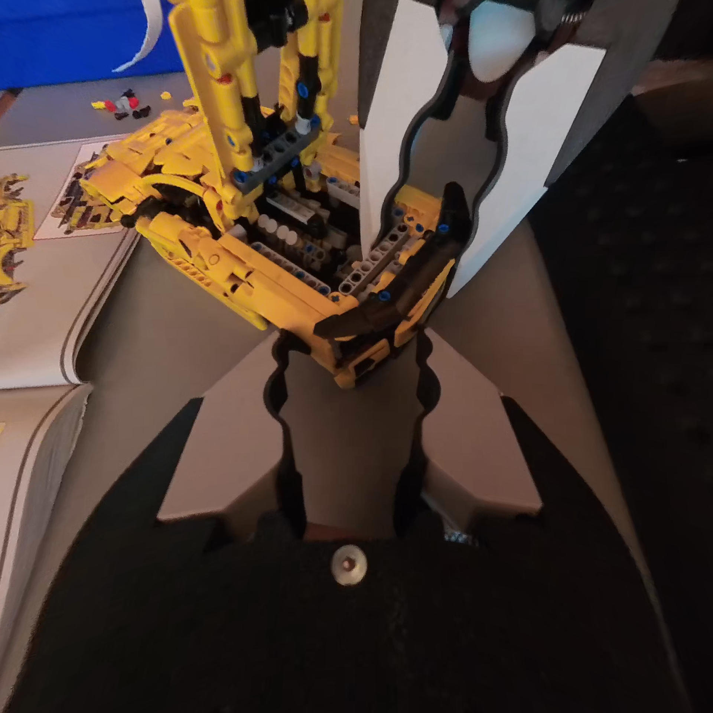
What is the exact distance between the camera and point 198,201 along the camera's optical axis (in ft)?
0.561

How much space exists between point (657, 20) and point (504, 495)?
15.1 centimetres

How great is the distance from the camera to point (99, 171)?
0.587 ft

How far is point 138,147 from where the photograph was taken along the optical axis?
18.3cm

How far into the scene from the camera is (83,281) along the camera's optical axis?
0.664 ft

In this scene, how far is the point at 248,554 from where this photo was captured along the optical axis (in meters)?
0.051

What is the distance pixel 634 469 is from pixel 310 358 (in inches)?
6.67

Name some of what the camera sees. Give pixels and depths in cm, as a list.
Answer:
- open instruction booklet (46, 308): 19.2 cm
- blue bin (77, 38): 29.9 cm
- yellow car model (270, 266): 15.0 cm
- grey table (494, 347): 17.7 cm

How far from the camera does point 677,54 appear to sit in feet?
0.916

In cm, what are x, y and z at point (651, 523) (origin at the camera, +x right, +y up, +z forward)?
(12.7, -7.2, 12.9)

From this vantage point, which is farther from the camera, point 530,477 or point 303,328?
point 303,328

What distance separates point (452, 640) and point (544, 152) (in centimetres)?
15.4

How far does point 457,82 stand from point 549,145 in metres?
0.057

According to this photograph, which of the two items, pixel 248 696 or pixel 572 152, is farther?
pixel 572 152

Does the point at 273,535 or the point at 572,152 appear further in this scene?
the point at 572,152

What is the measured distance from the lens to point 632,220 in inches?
7.20

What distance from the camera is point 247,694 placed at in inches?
1.48

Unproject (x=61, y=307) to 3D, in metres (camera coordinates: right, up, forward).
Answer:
(-0.188, 0.031, 0.190)
